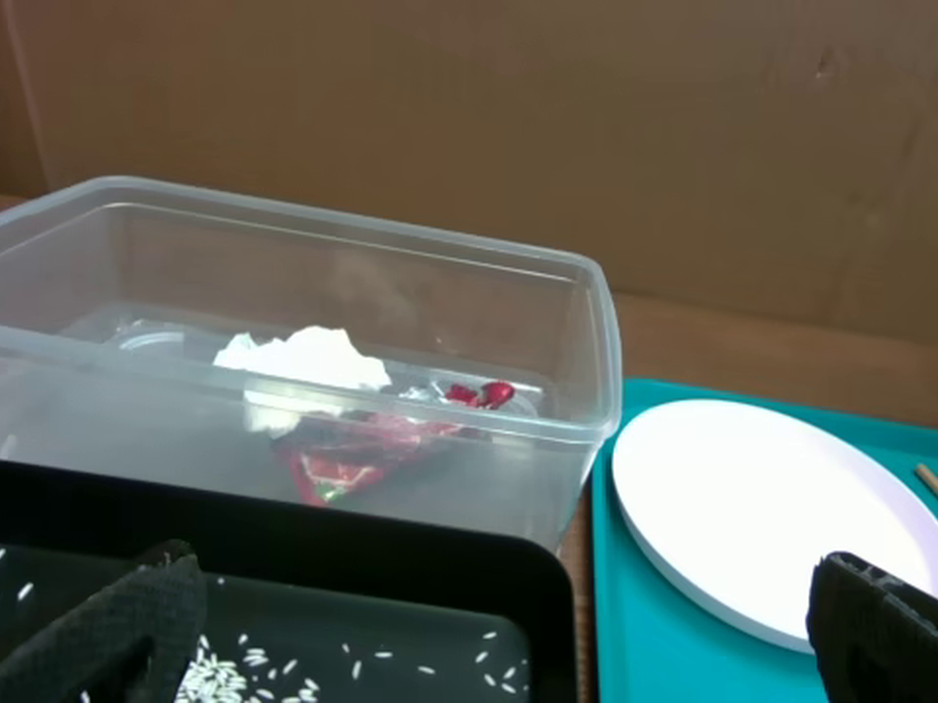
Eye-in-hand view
the teal tray at x=679, y=657 left or right of hand: Right
L/R of the small plate at x=753, y=495 w.r.t. gripper: Right
the black tray at x=327, y=577 lateral displacement relative to the gripper: 8 centimetres left
forward reach from fingertips to the black tray at x=327, y=577: 13 centimetres
the teal tray at x=679, y=657 height off gripper centerline, wrist view: 17 centimetres down
